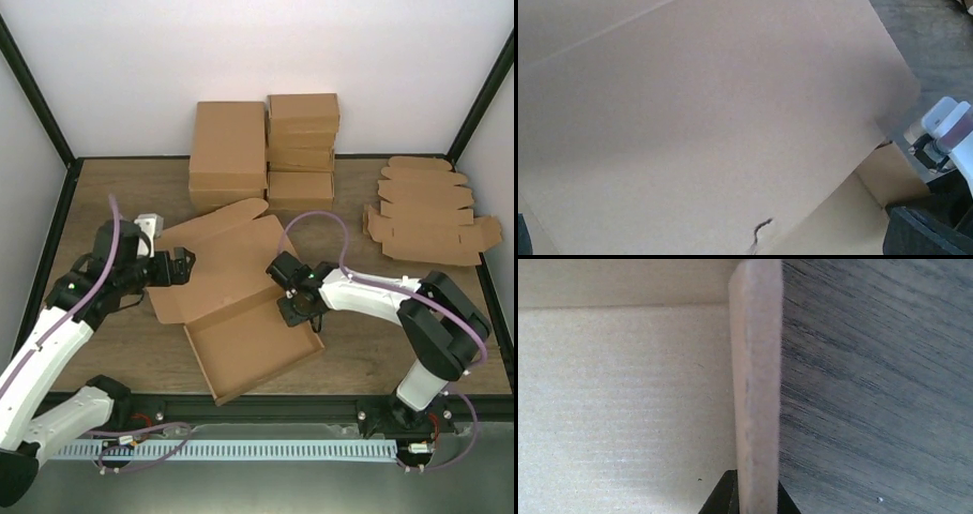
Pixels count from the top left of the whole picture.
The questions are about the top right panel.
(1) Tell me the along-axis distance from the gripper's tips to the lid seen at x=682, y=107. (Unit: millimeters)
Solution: 151 mm
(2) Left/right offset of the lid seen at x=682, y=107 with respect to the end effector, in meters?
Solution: 0.015 m to the left
